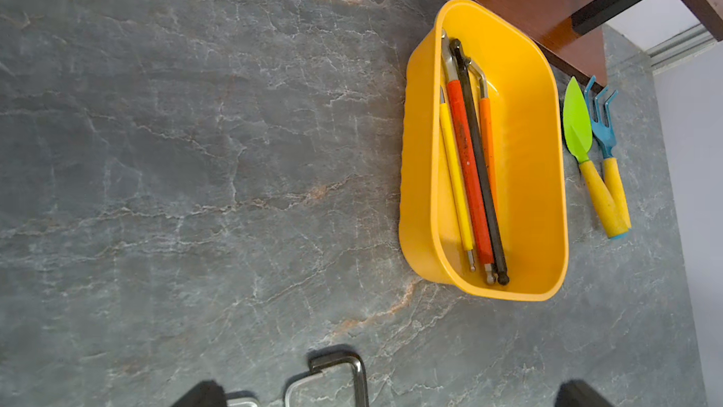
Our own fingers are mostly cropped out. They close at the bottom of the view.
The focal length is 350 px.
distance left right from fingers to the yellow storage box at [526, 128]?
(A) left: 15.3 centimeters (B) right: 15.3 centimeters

(B) right: 15.3 centimeters

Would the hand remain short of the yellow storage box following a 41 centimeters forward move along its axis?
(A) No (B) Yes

(A) No

